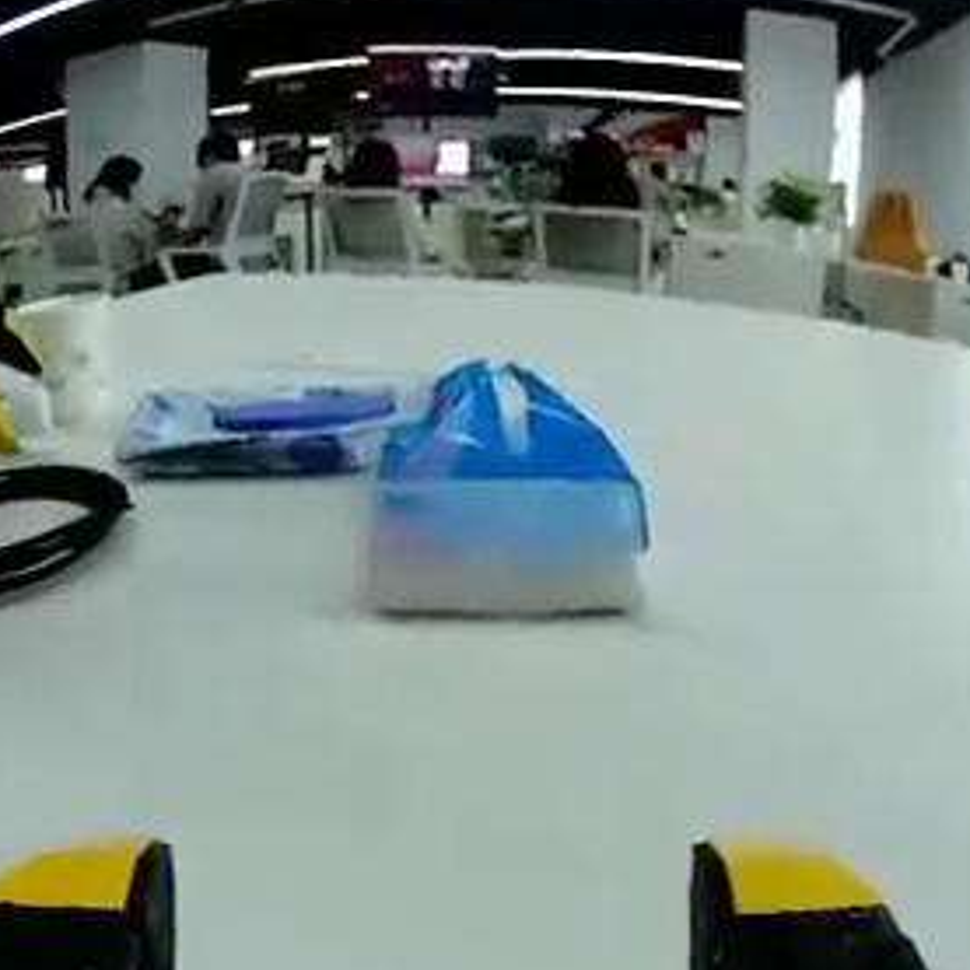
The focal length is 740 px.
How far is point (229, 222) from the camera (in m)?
2.985
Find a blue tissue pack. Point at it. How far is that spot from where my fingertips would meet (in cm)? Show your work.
Where the fingertips would meet: pixel (471, 822), depth: about 12.8 cm
Blue tissue pack: pixel (509, 506), depth: about 26.5 cm
Forward = object depth - fingertip depth = 26.5 - 12.8 = 13.7 cm
Right of the fingertips: about 2.4 cm
Down from the fingertips: about -6.1 cm
Total distance = sqrt(forward^2 + right^2 + down^2) = sqrt(13.7^2 + 2.4^2 + (-6.1)^2) = 15.2 cm
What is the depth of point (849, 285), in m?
2.915
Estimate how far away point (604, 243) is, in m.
2.693
